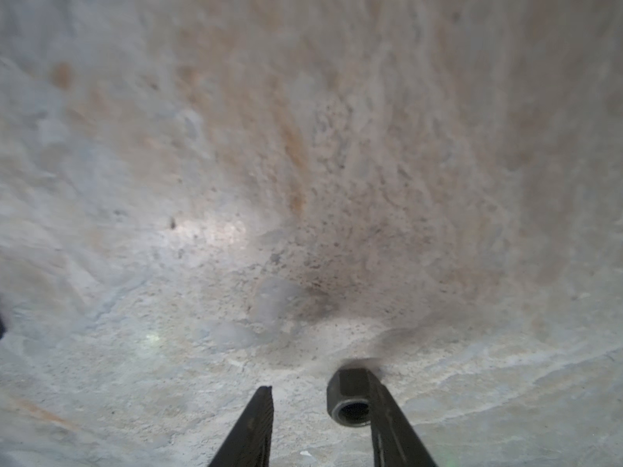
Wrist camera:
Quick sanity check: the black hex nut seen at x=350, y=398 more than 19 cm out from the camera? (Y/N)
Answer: N
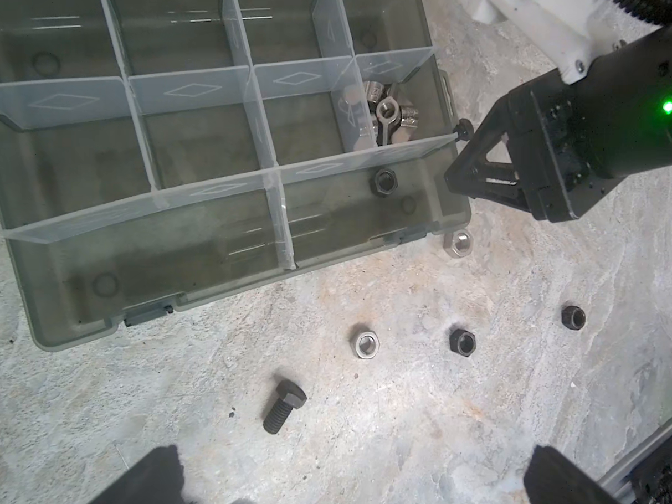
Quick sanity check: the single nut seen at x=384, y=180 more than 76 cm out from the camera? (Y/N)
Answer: N
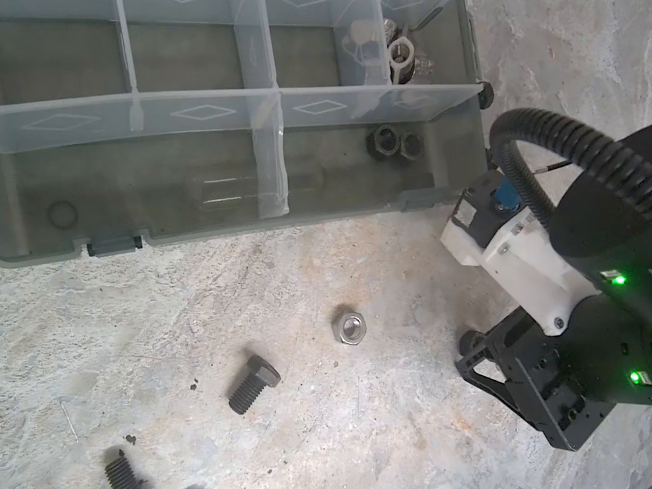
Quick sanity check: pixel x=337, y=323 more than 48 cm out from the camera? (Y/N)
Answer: N
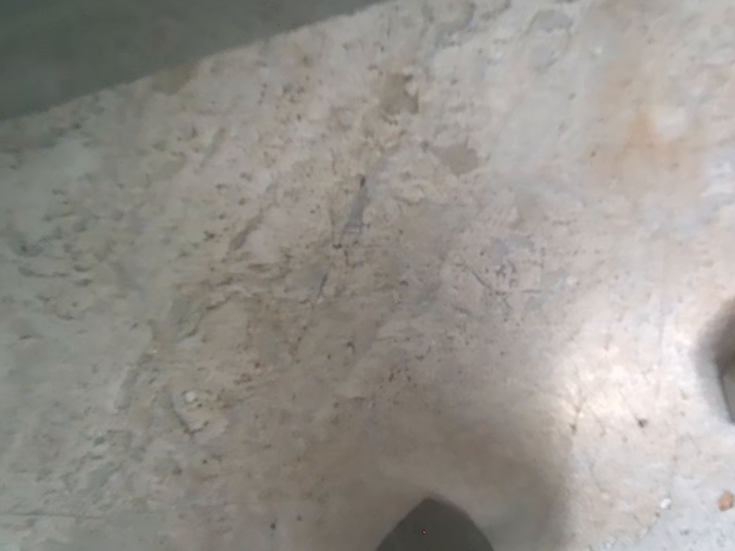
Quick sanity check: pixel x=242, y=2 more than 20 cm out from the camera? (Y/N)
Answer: N
